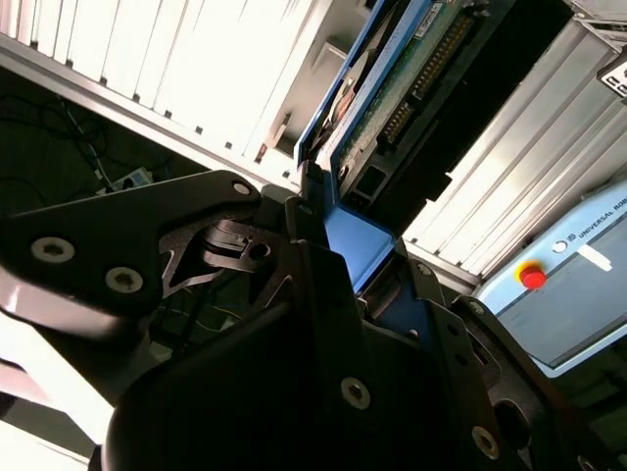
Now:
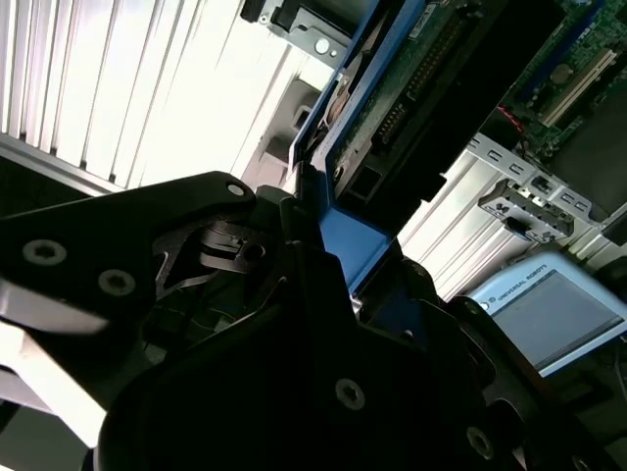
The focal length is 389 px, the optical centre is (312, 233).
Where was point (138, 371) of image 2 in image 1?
on the gripper
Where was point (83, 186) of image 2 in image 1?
[102, 107]
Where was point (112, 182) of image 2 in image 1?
[136, 101]
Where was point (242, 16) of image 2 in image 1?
out of view
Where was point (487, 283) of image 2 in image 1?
[563, 219]
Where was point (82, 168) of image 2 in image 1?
[102, 84]
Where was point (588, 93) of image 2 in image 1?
out of view
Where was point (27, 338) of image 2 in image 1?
moved
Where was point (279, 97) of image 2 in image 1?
out of view
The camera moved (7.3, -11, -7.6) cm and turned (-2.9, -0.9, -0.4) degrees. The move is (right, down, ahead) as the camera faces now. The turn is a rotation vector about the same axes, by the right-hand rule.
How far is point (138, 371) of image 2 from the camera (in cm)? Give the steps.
In image 1: it moves with the camera, so can't triangulate
Estimated depth ~ 6.8 cm
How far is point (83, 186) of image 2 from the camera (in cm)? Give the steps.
In image 1: (102, 107)
Lens distortion: small
With the camera's turn undone = (102, 107) rotated by (2.9, 0.9, 0.4) degrees = (107, 85)
Parallax in y = 85 - 186 = -101 px
Pixels from centre = 85 - 233 = -148 px
Depth = (focal length * move down - pixels from centre * move ahead) / parallax = (389 * (-11) - (-148) * (-7.6)) / (-101) = (-4279 - 1124.8) / (-101) = -5403.8 / (-101) = 53.5 cm
